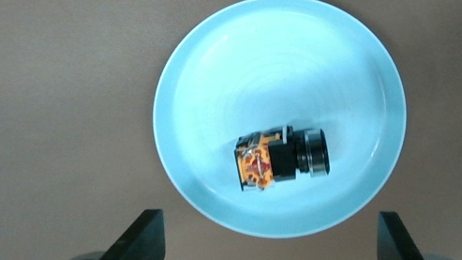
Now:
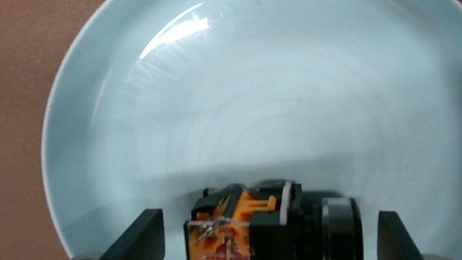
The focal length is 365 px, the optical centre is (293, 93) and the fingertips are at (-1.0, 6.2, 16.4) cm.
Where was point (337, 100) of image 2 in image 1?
[306, 78]
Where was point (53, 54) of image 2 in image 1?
[146, 74]
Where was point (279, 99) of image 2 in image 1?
[274, 81]
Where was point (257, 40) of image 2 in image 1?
[257, 50]
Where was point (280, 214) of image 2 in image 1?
[283, 139]
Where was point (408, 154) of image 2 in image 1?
[348, 103]
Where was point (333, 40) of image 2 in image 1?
[299, 46]
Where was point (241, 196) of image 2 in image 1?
[260, 137]
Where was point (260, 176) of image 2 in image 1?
[269, 125]
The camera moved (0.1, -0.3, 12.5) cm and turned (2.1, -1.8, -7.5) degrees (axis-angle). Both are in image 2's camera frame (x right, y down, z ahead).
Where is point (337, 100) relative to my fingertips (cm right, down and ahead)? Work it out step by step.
Match in image 1: (306, 78)
Lens distortion: small
With the camera's turn undone = (306, 78) rotated by (-2.1, 1.8, 7.5) degrees = (318, 94)
Parallax in x = 318 - 337 = -19 px
Pixels from centre = 318 - 293 = 25 px
Depth = (focal length × move right - pixels from centre × move ahead) / parallax = (365 × 0.1 - 25 × 12.5) / (-19) = (36.5 - 312.5) / (-19) = -276 / (-19) = 14.5 cm
Right of the camera = (x - centre x) × depth / focal length = (337 - 293) × 14.5 / 365 = 1.7 cm
Down from the camera = (y - centre y) × depth / focal length = (100 - 93) × 14.5 / 365 = 0.3 cm
From the fingertips = (right, down, depth) - fingertips = (1.7, 0.3, 14.5) - (-1.0, 6.2, 16.4) = (2.7, -5.9, -1.9) cm
Between the fingers? no
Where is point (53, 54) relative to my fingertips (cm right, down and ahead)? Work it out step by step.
Match in image 1: (146, 74)
Lens distortion: small
With the camera's turn undone = (146, 74) rotated by (-2.1, 1.8, 7.5) degrees = (162, 69)
Parallax in x = 162 - 53 = 109 px
Pixels from centre = 162 - 293 = -131 px
Depth = (focal length × move right - pixels from centre × move ahead) / parallax = (365 × 0.1 - (-131) × 12.5) / 109 = (36.5 - (-1637.5)) / 109 = 1674 / 109 = 15.4 cm
Right of the camera = (x - centre x) × depth / focal length = (53 - 293) × 15.4 / 365 = -10.1 cm
Down from the camera = (y - centre y) × depth / focal length = (54 - 93) × 15.4 / 365 = -1.6 cm
From the fingertips = (right, down, depth) - fingertips = (-10.1, -1.6, 15.4) - (-1.0, 6.2, 16.4) = (-9.1, -7.8, -1.0) cm
Between the fingers? no
